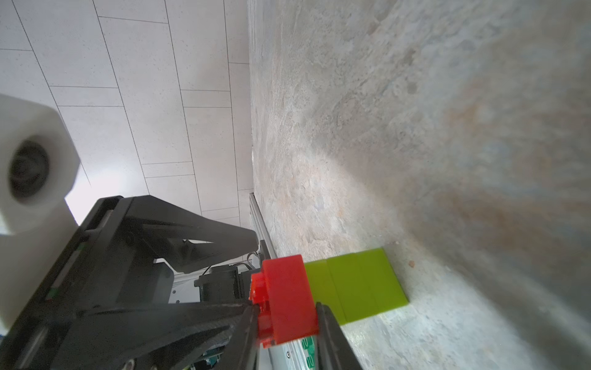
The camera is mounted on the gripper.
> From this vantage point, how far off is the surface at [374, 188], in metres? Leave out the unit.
0.128
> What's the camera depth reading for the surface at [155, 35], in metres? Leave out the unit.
0.474
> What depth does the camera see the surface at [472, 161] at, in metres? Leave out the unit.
0.077
